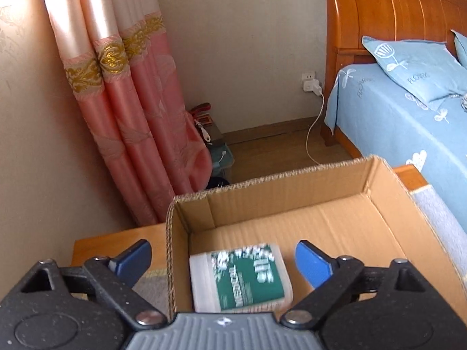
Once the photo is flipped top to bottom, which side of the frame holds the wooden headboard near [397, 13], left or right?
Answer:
right
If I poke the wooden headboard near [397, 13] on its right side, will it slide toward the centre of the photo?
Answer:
yes
